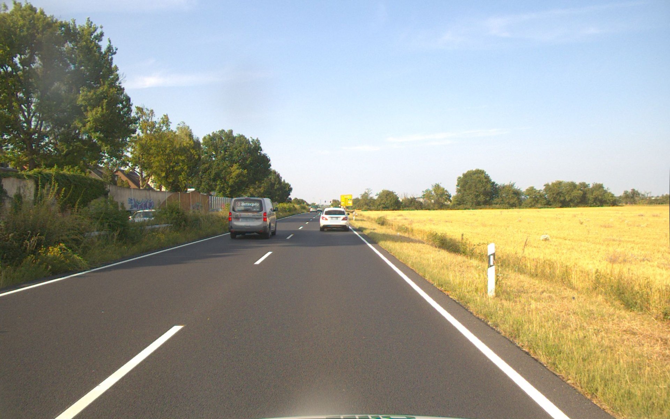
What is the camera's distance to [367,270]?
1370 cm

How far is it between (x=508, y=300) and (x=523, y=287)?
7.11 ft

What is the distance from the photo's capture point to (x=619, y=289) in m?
13.0

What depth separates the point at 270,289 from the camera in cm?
1030

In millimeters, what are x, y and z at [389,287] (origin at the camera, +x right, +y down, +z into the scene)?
(932, 1485, 10720)

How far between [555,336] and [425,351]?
157 centimetres

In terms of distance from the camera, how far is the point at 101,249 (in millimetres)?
14260

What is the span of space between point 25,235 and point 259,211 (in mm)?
12530

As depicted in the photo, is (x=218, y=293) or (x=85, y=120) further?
(x=85, y=120)

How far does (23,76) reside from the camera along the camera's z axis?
47316mm

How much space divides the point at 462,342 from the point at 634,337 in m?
2.44

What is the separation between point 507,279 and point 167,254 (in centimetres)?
1057

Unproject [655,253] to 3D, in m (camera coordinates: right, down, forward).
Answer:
(11.61, 1.67, 20.75)

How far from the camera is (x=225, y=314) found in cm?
788

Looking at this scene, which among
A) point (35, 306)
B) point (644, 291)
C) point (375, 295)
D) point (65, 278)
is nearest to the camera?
point (35, 306)

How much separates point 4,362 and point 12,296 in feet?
14.3

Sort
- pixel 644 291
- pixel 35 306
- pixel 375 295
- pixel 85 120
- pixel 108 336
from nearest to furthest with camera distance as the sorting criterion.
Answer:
1. pixel 108 336
2. pixel 35 306
3. pixel 375 295
4. pixel 644 291
5. pixel 85 120

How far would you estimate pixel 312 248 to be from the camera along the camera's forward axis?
20.6 m

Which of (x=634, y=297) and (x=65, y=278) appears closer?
(x=65, y=278)

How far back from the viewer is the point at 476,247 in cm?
2657

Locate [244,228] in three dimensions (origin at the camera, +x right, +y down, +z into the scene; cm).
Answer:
(-423, 94, 2485)

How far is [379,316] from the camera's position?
25.7 ft

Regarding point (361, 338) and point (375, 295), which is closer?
point (361, 338)
